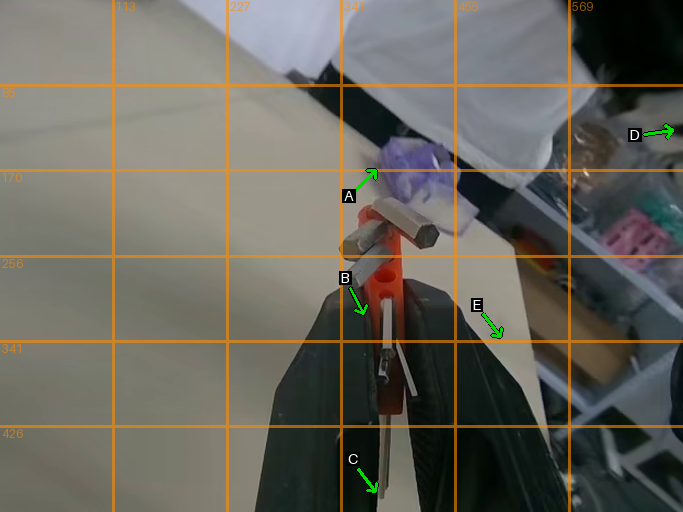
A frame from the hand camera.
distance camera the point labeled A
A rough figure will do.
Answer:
0.58 m
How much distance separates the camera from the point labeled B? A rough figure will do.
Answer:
0.07 m
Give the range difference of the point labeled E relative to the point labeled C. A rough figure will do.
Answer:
0.35 m
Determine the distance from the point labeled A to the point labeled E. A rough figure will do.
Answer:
0.28 m
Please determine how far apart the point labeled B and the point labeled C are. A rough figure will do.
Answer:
0.03 m
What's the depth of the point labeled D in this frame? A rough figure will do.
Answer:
0.19 m
